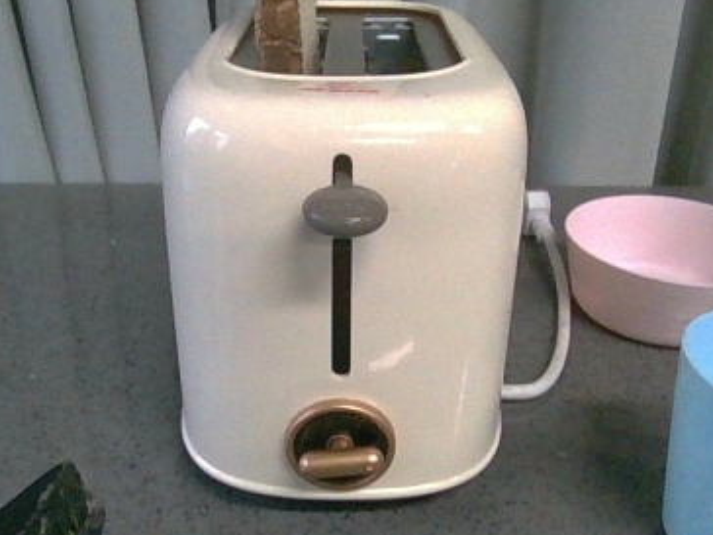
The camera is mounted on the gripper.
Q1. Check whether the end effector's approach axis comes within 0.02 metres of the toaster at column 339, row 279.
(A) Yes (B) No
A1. B

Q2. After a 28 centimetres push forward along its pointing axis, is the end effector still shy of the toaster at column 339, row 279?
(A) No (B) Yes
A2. A

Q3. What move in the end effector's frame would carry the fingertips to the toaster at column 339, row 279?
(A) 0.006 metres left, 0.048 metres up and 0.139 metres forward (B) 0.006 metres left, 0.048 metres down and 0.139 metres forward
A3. B

